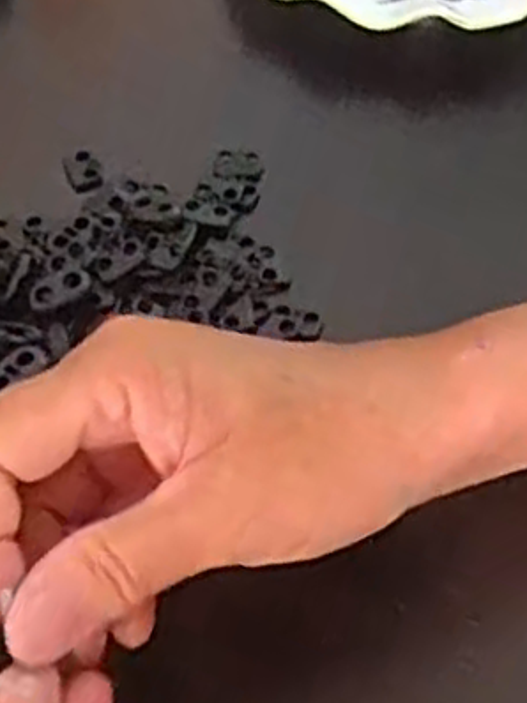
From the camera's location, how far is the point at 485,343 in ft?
0.930

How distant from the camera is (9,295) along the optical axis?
38.7 cm

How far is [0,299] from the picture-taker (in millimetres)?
385

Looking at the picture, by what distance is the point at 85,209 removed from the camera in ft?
1.347

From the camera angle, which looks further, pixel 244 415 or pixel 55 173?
pixel 55 173

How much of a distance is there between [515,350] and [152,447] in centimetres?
9.4

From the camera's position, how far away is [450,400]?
27.6 centimetres

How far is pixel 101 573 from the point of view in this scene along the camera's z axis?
26.5cm

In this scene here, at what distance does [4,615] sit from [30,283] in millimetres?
153

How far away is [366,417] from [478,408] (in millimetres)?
30

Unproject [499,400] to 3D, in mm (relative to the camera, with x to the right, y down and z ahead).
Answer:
(59, 12, 279)

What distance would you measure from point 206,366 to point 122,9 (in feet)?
0.931

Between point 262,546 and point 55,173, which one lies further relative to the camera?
point 55,173

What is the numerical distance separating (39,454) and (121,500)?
0.048 m

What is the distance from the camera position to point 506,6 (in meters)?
0.448

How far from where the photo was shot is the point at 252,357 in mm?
274

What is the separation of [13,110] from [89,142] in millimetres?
43

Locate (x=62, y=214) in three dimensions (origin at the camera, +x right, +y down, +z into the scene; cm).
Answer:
(-7.3, -5.1, 42.0)

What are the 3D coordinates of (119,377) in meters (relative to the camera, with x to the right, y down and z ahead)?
(-0.033, 0.005, 0.266)

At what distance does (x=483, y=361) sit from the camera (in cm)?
28.0
